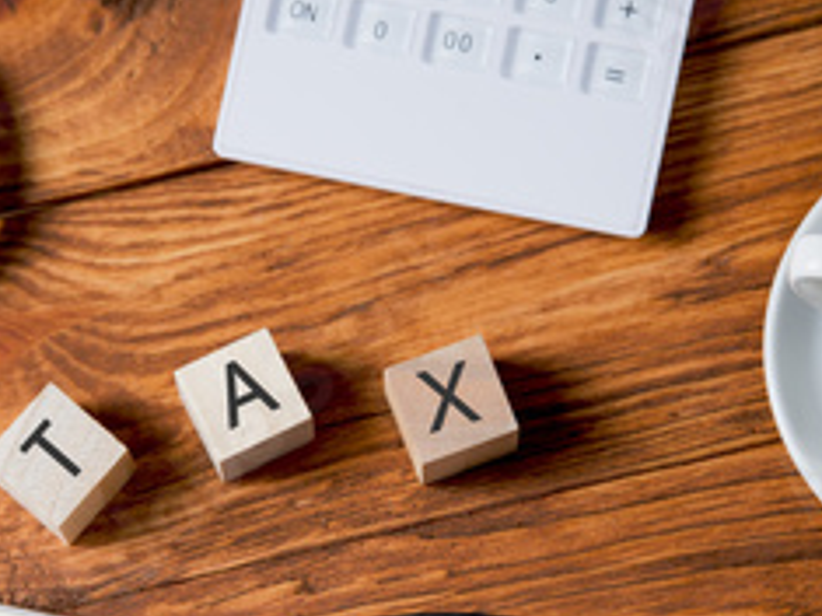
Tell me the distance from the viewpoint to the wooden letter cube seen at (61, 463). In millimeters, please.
440
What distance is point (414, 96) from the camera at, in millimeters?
448
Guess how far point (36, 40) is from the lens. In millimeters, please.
469
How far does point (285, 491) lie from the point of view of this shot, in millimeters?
447
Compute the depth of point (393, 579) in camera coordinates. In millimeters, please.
444
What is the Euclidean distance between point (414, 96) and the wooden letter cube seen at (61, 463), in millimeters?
124
